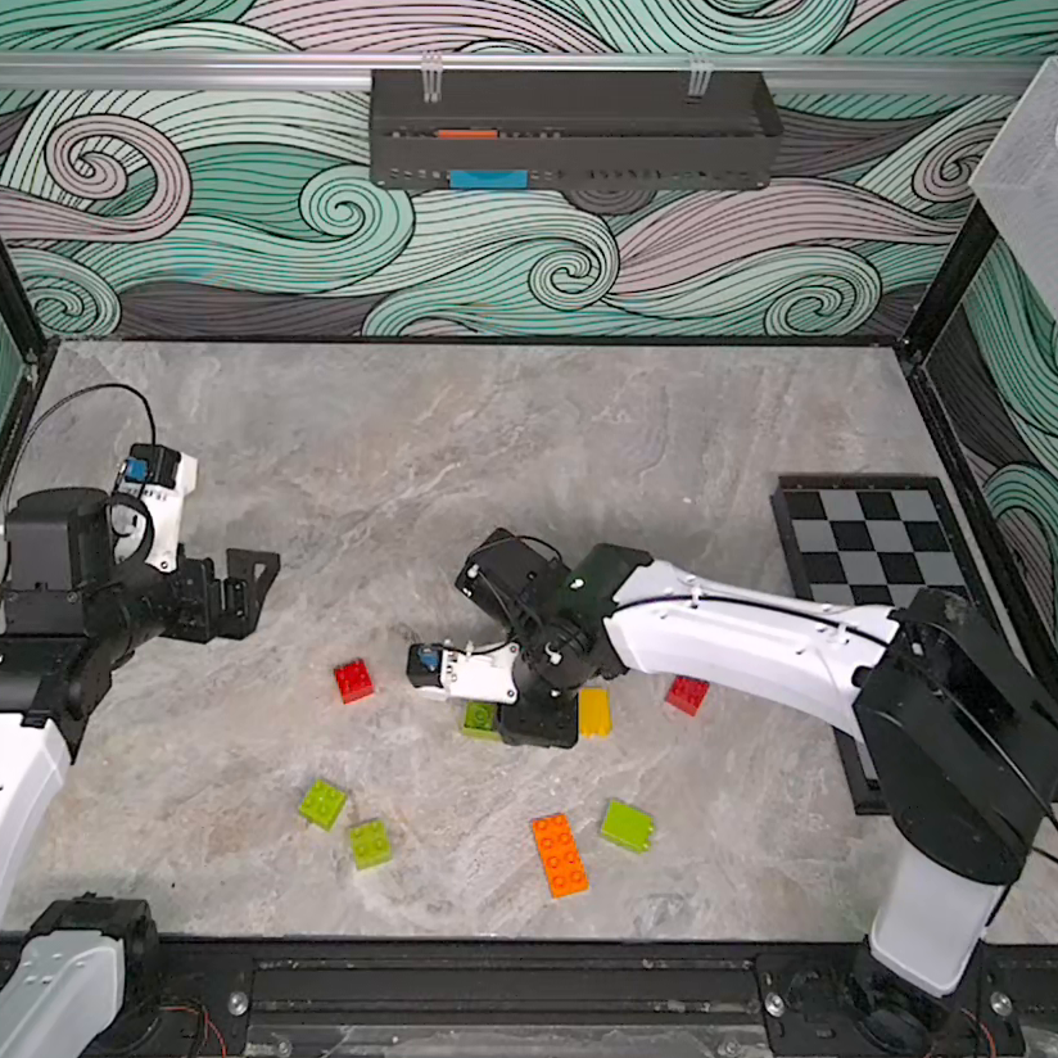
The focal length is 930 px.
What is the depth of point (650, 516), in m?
1.065
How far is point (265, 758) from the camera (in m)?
0.883
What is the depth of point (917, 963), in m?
0.619
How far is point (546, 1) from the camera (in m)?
0.936
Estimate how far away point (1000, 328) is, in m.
1.110
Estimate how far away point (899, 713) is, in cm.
45.9
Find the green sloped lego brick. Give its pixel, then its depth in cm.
(623, 823), 83.5 cm
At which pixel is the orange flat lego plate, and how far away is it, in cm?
(564, 866), 81.2 cm
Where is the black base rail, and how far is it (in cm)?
(464, 1005), 76.0 cm
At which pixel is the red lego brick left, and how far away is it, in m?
(353, 681), 0.911 m
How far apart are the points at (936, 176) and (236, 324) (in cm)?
88.1
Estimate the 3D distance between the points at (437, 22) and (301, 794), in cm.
76.4
